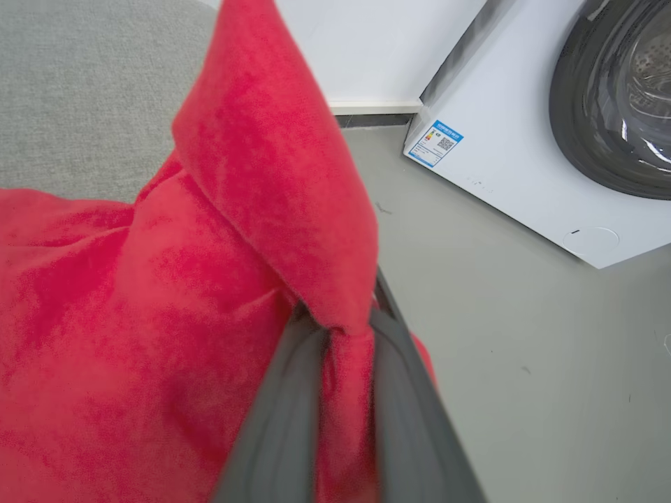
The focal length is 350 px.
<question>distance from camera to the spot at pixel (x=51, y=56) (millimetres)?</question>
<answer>175</answer>
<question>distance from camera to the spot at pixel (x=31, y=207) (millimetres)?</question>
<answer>128</answer>
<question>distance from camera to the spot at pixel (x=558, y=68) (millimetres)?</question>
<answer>491</answer>
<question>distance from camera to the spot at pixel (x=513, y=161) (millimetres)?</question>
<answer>622</answer>
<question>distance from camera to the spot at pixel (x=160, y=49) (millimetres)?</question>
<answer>211</answer>
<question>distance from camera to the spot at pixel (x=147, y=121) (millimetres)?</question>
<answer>180</answer>
